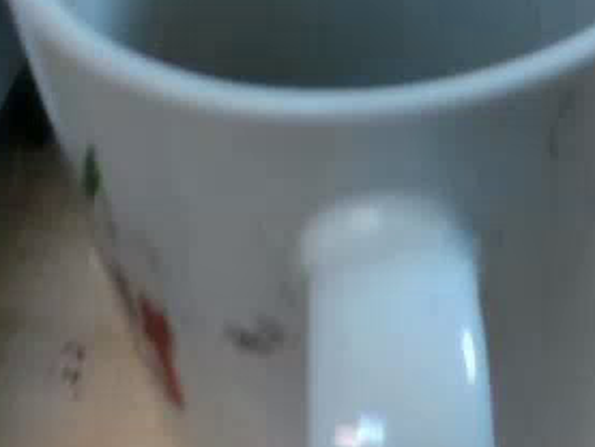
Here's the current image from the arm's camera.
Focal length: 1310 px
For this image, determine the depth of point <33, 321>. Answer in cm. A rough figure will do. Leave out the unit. 24
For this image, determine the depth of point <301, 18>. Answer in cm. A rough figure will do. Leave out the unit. 20
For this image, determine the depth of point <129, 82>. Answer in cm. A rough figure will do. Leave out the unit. 13
